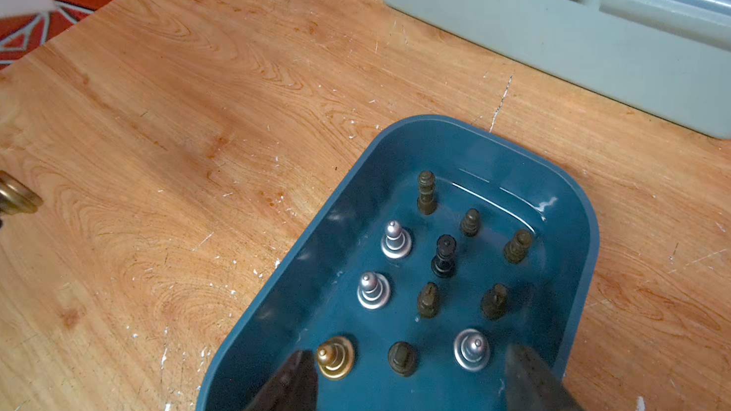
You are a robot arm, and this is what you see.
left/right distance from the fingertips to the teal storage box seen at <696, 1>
It comes to 199 mm right.
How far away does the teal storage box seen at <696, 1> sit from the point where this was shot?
233 mm.
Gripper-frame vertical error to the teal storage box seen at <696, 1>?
That's 85 mm up, gripper frame.
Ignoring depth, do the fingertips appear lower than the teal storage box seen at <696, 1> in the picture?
Yes.
